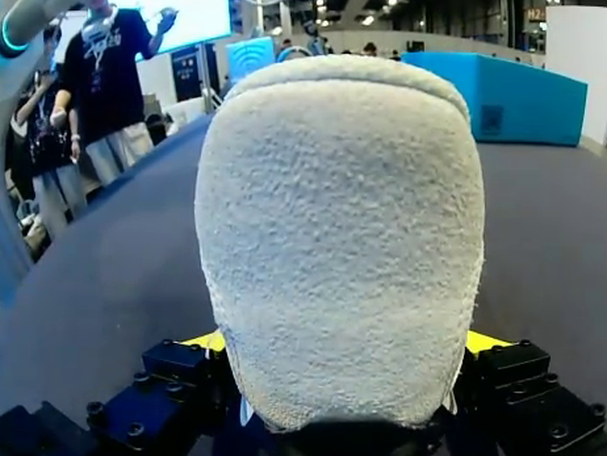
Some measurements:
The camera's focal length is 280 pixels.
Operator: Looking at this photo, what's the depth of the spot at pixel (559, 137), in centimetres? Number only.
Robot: 32.8
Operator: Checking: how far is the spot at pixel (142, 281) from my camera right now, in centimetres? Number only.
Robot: 19.3
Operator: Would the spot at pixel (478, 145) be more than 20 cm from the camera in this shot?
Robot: yes
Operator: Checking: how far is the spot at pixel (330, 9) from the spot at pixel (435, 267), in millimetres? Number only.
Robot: 6895
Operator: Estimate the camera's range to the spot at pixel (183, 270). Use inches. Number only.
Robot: 7.8
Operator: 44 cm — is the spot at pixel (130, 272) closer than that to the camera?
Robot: yes
